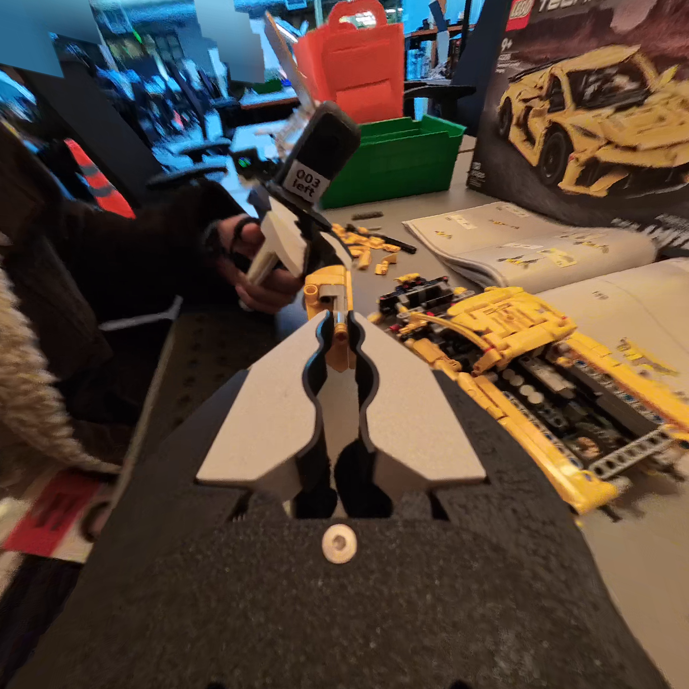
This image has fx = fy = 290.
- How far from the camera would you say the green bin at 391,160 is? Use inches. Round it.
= 21
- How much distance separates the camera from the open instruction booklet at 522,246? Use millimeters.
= 360
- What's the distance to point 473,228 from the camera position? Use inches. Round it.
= 18
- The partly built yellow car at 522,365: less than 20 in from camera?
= yes
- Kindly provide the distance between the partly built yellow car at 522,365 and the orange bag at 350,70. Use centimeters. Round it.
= 106
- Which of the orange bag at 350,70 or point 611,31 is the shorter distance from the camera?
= point 611,31
